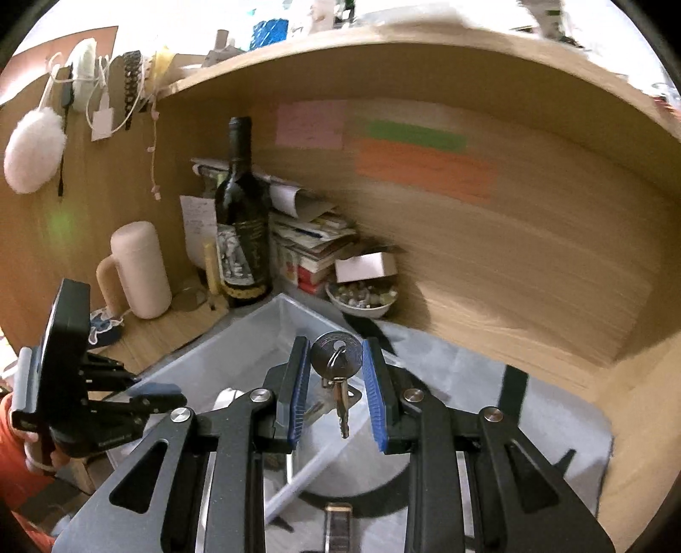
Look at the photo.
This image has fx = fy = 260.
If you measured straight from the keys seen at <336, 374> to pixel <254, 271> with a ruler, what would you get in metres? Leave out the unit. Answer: 0.259
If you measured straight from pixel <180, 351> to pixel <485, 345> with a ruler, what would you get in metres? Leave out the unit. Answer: 0.465
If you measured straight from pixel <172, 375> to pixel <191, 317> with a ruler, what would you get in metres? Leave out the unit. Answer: 0.198
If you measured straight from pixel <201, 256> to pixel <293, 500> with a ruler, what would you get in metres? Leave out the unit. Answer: 0.427
